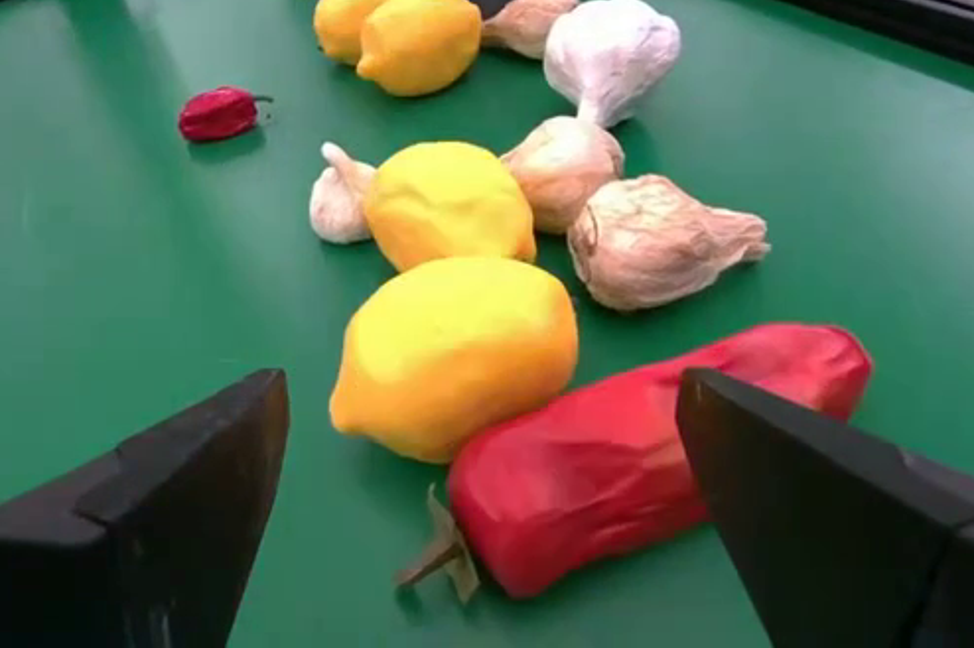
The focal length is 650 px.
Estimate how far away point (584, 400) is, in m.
0.161
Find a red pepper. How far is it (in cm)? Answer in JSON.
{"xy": [651, 453], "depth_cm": 15.0}
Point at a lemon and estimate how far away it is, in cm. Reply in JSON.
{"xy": [452, 355], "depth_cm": 16.1}
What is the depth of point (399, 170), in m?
0.223
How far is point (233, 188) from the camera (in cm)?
30.6
